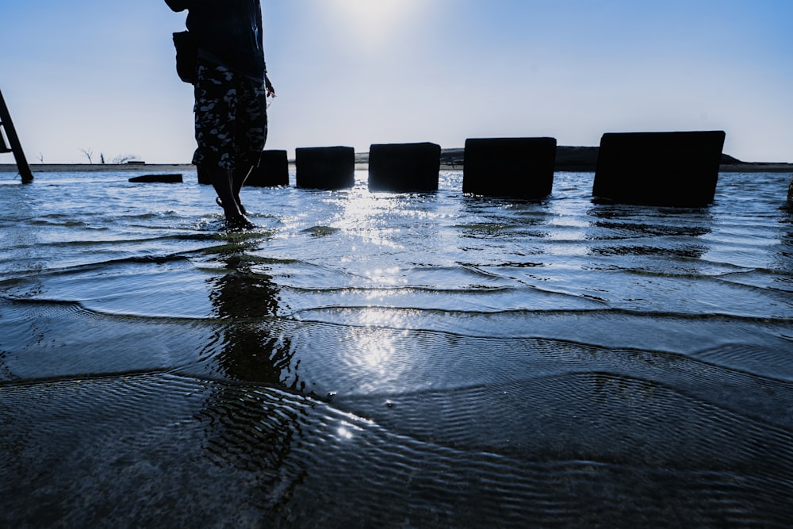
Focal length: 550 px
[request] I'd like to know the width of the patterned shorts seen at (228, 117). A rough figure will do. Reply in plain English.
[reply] Width-wise, the patterned shorts seen at (228, 117) comes in at 0.37 meters.
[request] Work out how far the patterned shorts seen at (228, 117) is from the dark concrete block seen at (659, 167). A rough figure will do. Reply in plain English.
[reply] A string stretched from the patterned shorts seen at (228, 117) to the dark concrete block seen at (659, 167) would measure 3.57 meters.
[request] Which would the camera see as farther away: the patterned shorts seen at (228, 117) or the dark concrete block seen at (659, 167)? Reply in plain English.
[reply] From the camera's viewpoint, the farther of the patterned shorts seen at (228, 117) and the dark concrete block seen at (659, 167) is the dark concrete block.
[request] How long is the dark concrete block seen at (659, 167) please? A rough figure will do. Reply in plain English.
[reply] Based on the photo, the length of the dark concrete block seen at (659, 167) is estimated at 1.05 meters.
